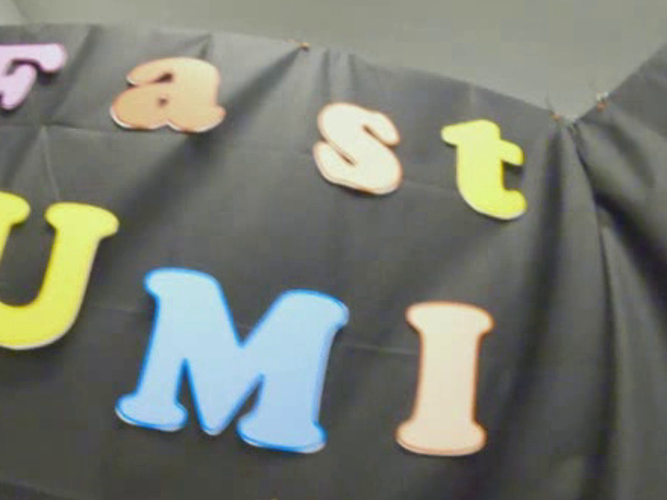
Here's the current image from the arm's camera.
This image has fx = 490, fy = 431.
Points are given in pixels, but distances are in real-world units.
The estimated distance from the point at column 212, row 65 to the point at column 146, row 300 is 684 millimetres.
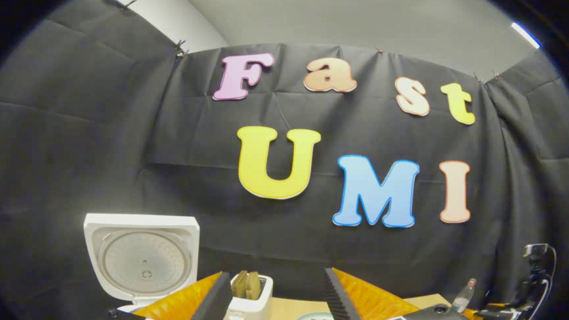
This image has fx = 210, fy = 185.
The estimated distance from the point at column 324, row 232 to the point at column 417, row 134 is 667 millimetres.
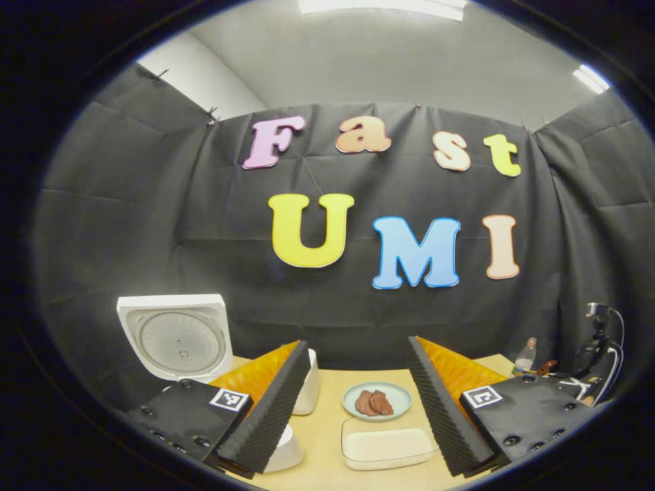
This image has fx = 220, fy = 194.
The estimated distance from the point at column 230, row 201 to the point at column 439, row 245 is 959 millimetres.
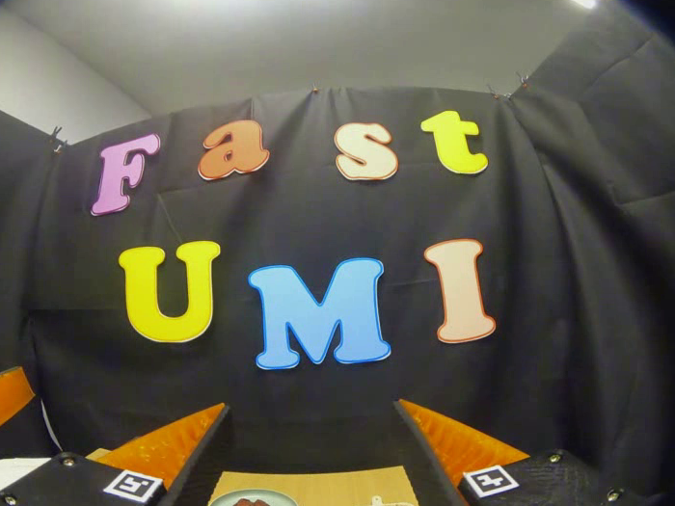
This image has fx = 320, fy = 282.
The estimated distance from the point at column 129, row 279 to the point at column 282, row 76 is 2393 millimetres.
